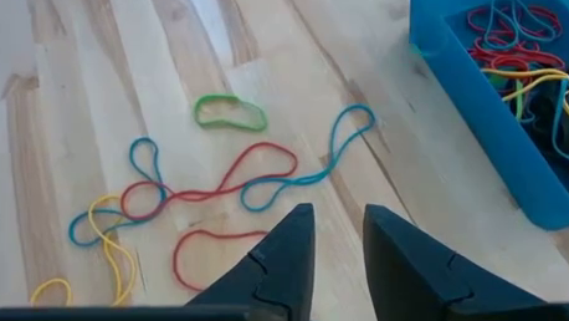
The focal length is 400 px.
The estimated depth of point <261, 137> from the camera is 36.5 cm.
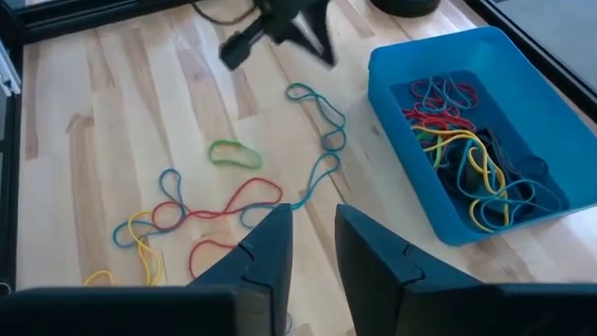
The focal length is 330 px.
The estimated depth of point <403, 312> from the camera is 6.2 cm.
